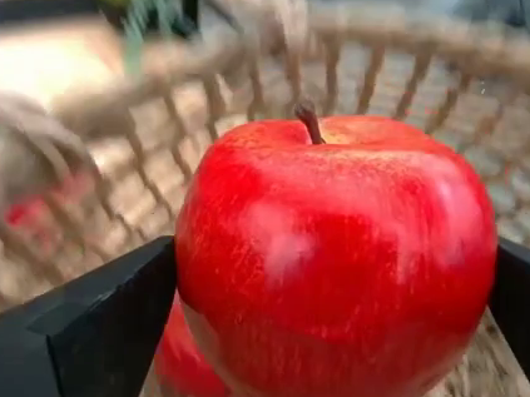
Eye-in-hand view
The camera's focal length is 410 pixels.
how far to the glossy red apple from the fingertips roughly 0.037 metres
